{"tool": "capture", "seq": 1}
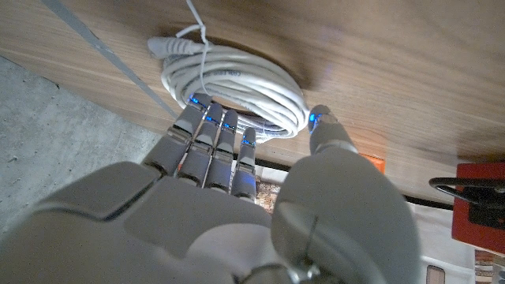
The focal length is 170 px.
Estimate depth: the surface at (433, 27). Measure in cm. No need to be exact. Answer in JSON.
{"estimate_cm": 8}
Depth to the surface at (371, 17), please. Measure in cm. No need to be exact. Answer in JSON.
{"estimate_cm": 8}
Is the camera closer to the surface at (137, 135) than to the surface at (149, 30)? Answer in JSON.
{"estimate": false}
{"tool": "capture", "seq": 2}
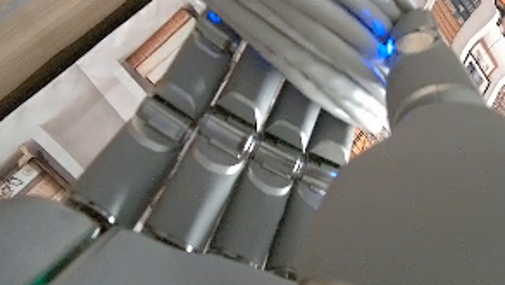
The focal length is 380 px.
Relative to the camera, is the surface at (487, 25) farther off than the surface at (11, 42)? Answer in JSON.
{"estimate": true}
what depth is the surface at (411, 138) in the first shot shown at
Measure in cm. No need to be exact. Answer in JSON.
{"estimate_cm": 20}
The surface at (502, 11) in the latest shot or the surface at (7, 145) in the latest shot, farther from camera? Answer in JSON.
{"estimate": "surface at (502, 11) in the latest shot"}
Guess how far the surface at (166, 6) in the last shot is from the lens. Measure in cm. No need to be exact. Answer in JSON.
{"estimate_cm": 68}
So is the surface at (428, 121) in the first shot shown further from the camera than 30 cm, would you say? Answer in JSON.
{"estimate": false}
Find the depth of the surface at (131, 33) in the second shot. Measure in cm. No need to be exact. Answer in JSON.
{"estimate_cm": 66}
